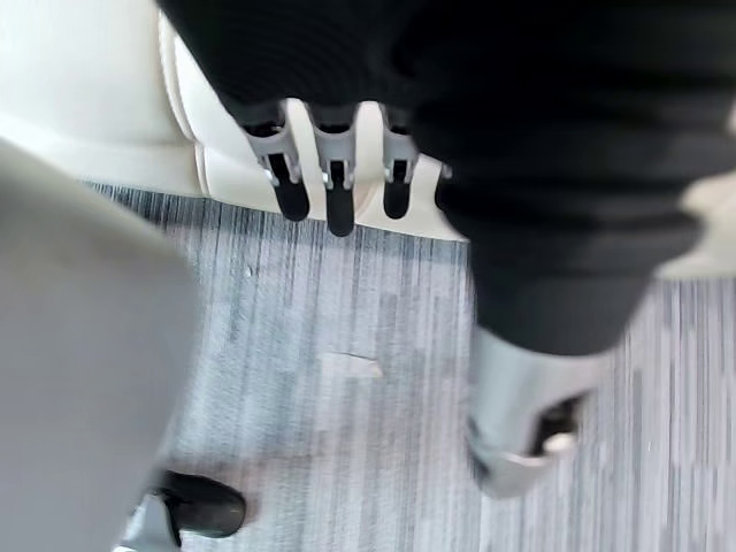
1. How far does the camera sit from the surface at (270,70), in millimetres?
66 mm.
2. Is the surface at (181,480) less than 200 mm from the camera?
No.
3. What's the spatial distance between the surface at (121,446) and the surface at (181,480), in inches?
18 in.
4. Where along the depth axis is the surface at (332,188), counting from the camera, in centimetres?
17 cm.
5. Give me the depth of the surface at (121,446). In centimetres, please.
16 cm.
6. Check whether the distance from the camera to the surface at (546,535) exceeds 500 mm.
Yes.
